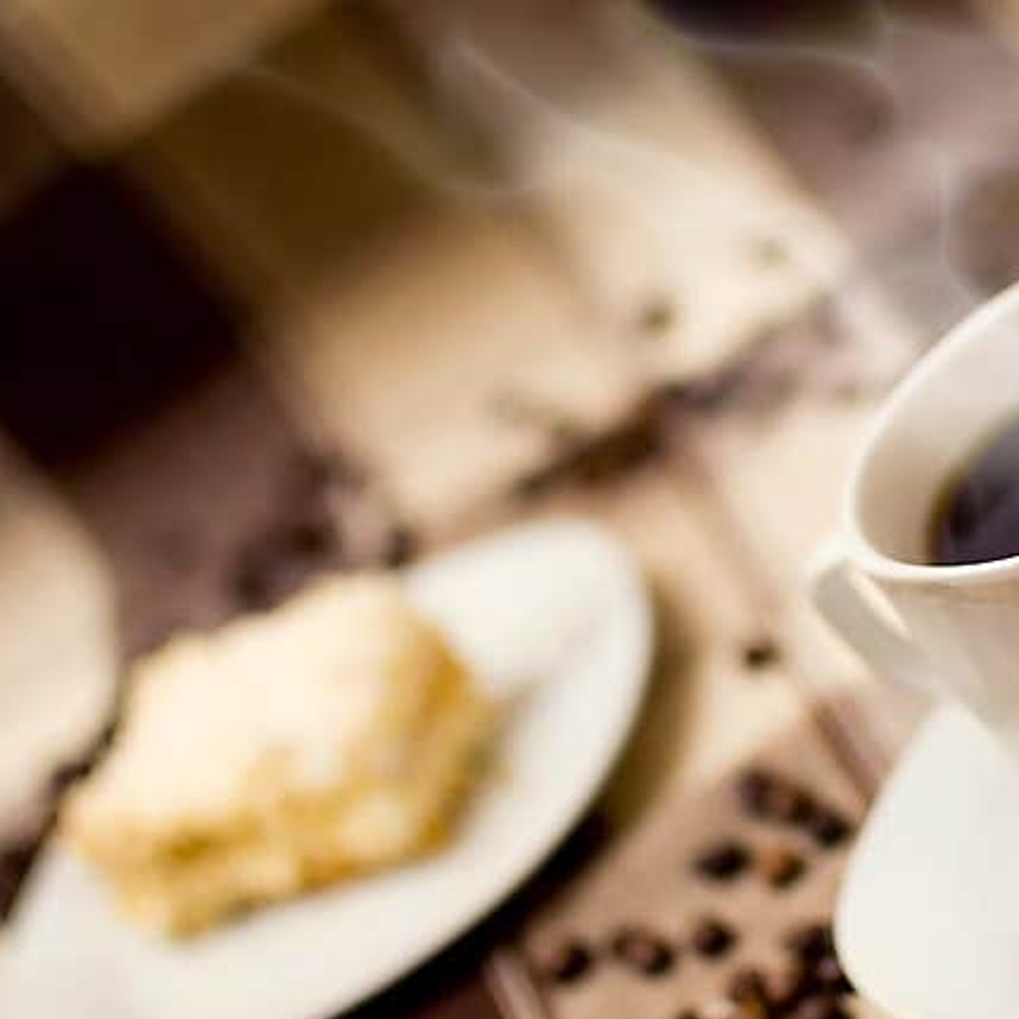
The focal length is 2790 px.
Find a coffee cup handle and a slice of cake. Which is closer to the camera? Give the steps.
Coffee cup handle: pixel (863, 616), depth ≈ 40.4 cm
Slice of cake: pixel (281, 758), depth ≈ 52.3 cm
Comparison: 40.4 < 52.3
Closer to the camera: coffee cup handle
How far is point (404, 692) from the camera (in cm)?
53.0
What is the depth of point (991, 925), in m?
0.41
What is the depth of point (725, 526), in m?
0.60
